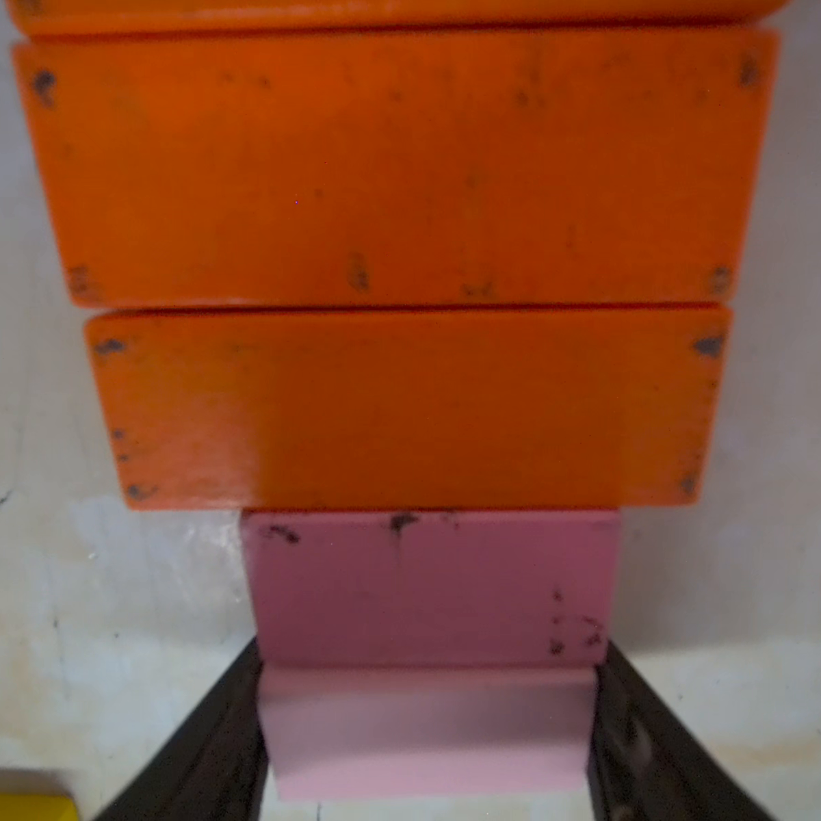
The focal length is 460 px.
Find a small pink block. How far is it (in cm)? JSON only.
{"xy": [369, 733], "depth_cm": 8.2}
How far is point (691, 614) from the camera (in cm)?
9.6
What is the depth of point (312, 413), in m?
0.07
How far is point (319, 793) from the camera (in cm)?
8.6
